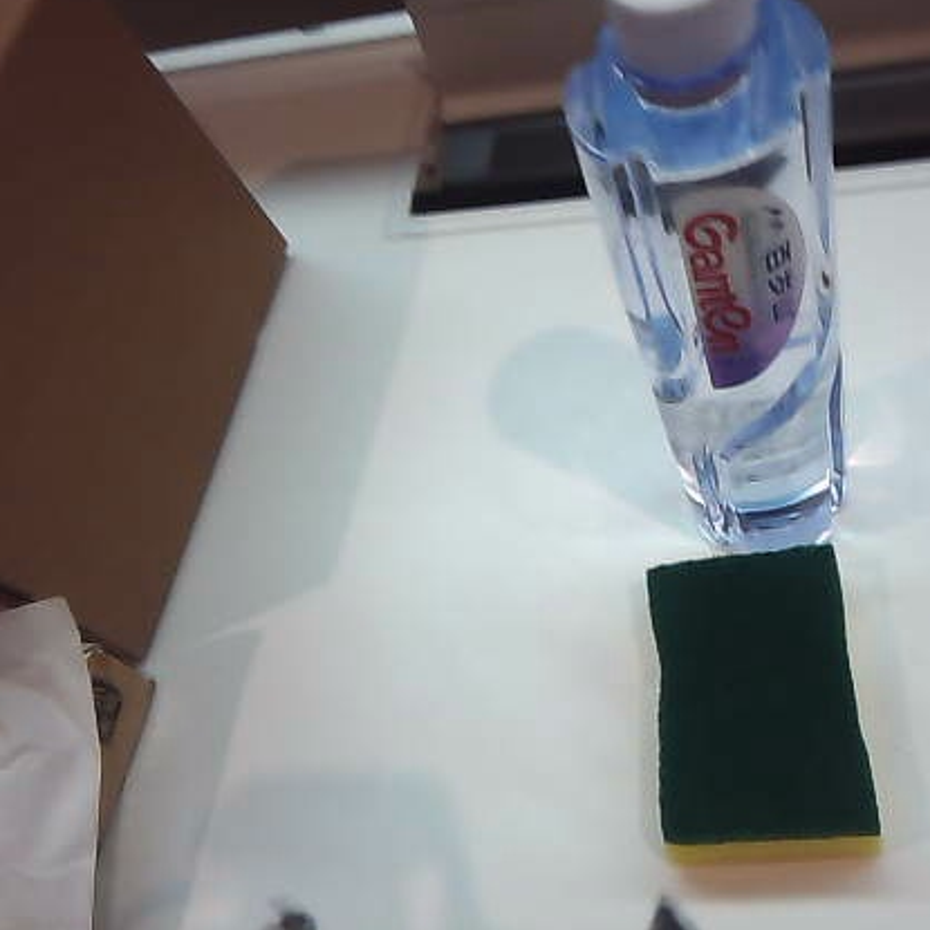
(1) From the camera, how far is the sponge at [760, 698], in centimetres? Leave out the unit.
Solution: 34.4
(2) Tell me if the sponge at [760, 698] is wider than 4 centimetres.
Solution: Yes.
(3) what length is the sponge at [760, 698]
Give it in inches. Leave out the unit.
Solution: 4.0
